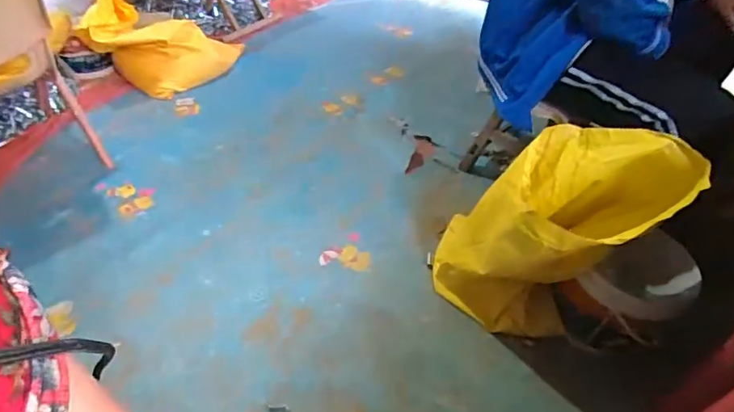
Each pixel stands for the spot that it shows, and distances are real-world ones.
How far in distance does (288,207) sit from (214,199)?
180 millimetres

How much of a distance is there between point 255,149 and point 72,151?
45.3cm

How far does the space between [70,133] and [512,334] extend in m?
1.15

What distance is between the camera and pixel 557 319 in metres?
0.92

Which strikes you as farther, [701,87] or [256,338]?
[701,87]

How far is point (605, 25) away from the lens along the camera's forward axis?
84.1 centimetres

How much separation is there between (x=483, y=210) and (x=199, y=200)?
663mm

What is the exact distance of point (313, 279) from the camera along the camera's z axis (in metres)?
1.02

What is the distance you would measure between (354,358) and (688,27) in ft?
3.38

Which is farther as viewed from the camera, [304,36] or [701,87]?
[304,36]

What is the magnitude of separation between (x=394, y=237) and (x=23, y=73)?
85.4 centimetres

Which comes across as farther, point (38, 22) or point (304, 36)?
point (304, 36)

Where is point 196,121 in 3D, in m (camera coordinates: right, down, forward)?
(-0.488, -0.241, 1.368)

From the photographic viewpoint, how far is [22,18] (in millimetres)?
889

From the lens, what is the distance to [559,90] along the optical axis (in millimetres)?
965

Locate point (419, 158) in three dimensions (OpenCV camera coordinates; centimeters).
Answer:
(13.8, -12.6, 131.5)

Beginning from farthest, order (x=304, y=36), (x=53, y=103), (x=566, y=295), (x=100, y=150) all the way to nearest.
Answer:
(x=304, y=36)
(x=53, y=103)
(x=100, y=150)
(x=566, y=295)

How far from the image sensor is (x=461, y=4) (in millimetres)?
2020

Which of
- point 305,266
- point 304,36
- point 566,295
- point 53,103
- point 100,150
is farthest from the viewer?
point 304,36

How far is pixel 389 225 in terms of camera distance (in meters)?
1.15

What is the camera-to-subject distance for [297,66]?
64.61 inches

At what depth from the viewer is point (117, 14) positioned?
4.744ft

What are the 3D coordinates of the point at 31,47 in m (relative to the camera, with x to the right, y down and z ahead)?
(-0.661, -0.312, 0.923)
